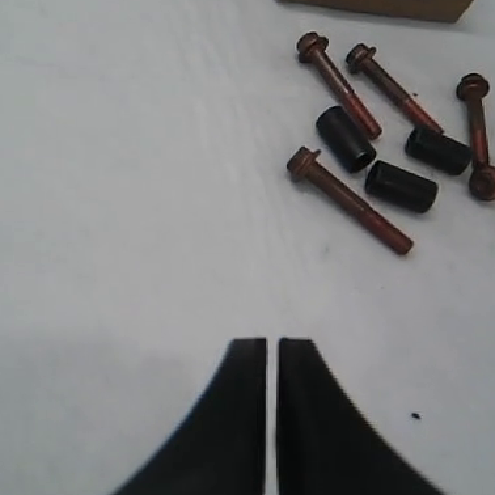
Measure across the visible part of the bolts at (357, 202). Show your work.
Real size ≈ 7.6 cm
Edges: (292, 156), (411, 240)
Apparent size = sqrt((411 - 292)^2 + (240 - 156)^2) = 146 px
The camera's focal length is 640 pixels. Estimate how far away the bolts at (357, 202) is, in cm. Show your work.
Distance = focal length * real size / apparent size = 640 * 7.6 / 146 = 33.3 cm
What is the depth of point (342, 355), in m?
0.29
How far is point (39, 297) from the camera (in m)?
0.26
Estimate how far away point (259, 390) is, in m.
0.10
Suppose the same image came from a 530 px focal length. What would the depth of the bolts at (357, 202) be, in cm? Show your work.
Distance = focal length * real size / apparent size = 530 * 7.6 / 146 = 27.6 cm
